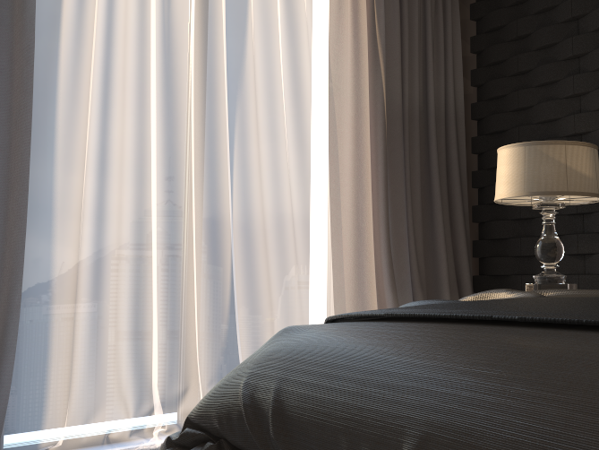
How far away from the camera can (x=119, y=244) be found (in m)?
3.32

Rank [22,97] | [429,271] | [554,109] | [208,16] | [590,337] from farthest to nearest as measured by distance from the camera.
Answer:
[429,271] → [554,109] → [208,16] → [22,97] → [590,337]

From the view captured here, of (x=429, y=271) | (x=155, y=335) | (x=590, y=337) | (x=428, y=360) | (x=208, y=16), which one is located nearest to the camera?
(x=590, y=337)

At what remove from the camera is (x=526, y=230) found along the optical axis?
4093 mm

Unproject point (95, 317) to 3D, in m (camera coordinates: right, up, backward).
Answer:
(-0.79, -0.36, -3.28)

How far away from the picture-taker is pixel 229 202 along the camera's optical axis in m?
3.59

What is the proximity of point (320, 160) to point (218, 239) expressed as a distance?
714 millimetres

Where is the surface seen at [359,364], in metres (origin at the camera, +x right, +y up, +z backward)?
(0.11, -0.26, -1.50)

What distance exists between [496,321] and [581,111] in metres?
2.59

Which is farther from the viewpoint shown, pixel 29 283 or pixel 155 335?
pixel 155 335

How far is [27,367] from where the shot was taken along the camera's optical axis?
310 cm

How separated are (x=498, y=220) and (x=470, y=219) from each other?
1.17 feet

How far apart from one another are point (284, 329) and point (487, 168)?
8.66 feet

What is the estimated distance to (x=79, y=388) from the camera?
3265mm

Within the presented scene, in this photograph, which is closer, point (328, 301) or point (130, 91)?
point (130, 91)

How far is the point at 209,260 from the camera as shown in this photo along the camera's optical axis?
11.8 feet

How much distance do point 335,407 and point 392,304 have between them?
2.56 metres

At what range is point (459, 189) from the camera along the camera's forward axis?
4.43 m

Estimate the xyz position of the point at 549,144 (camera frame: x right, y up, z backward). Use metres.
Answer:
(1.01, 0.32, -3.08)

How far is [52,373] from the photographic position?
10.3ft

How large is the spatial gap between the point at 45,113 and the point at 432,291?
2167mm

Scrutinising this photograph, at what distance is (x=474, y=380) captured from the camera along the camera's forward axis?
3.95 ft

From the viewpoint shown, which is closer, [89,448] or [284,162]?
[89,448]
